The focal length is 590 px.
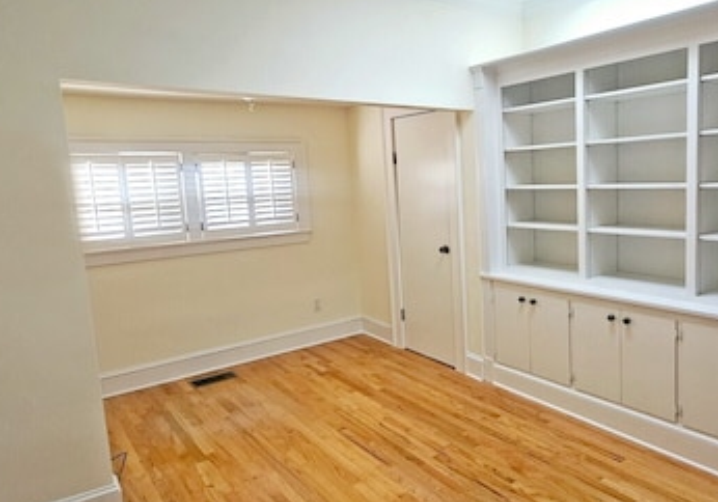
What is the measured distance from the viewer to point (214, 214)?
5.15 meters

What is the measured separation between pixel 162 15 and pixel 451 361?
3.02 m

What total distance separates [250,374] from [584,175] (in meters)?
3.04

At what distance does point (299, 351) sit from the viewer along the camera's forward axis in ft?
17.9

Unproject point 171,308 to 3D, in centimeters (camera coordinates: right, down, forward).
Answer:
(-142, 46, 498)

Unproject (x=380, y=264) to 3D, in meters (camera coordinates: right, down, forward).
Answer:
(0.24, 0.13, 5.46)

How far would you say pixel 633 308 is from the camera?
3017 millimetres

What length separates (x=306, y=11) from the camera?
326 cm

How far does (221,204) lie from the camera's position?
5161mm

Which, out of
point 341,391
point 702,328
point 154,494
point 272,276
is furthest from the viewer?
point 272,276

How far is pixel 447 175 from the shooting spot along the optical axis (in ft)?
14.5

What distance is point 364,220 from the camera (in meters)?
5.73

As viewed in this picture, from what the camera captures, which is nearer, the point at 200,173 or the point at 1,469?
the point at 1,469

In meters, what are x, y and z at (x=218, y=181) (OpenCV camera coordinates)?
(-1.09, -0.55, 5.15)

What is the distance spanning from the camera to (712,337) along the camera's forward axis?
2.61 meters

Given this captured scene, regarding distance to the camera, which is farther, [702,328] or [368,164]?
[368,164]

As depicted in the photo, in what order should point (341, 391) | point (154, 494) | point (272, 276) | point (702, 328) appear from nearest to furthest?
point (702, 328)
point (154, 494)
point (341, 391)
point (272, 276)

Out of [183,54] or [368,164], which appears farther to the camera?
[368,164]

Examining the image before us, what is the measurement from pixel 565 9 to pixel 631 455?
9.39 ft

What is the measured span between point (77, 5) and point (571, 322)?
2.92 meters

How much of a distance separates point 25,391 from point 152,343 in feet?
7.17

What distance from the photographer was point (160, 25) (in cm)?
292

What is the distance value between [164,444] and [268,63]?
229 cm
